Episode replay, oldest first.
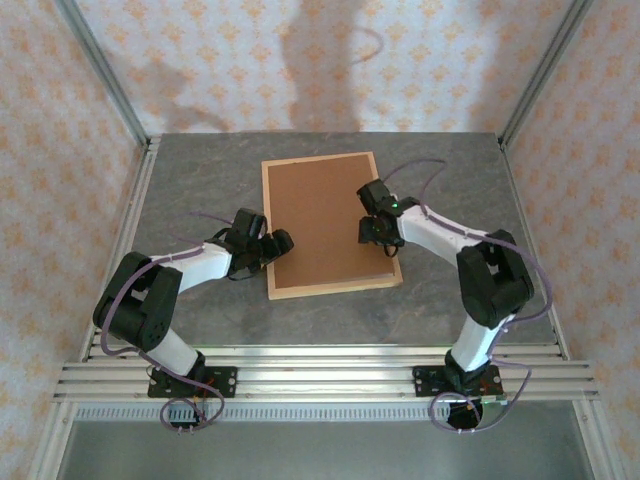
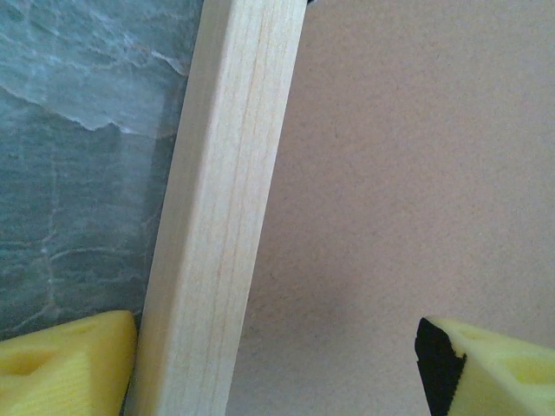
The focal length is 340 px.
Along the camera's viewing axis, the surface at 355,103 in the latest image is 13cm out.
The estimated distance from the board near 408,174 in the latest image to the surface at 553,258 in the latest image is 17cm.
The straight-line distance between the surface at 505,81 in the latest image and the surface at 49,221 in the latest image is 21cm.
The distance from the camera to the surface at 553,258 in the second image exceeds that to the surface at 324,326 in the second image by 10cm.
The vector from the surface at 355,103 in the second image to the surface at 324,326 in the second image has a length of 9cm.
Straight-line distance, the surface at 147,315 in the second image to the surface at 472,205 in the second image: 16cm.
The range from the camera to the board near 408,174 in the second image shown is 15cm.
